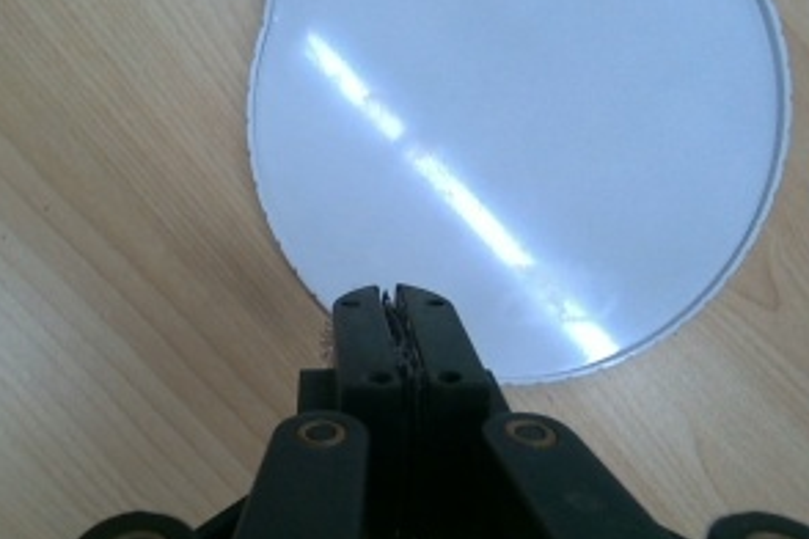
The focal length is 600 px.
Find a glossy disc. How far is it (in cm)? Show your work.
Location: (518, 127)
Opposite edges: (257, 177), (777, 177)
Span in the image = 777 - 257 = 520 px
Actual span ≈ 16.6 cm
Distance from the camera = focal length · actual span / span in the image = 600 · 16.6 / 520 = 19.2 cm
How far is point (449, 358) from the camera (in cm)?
8.8
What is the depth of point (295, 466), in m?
0.067
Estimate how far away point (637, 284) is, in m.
0.192
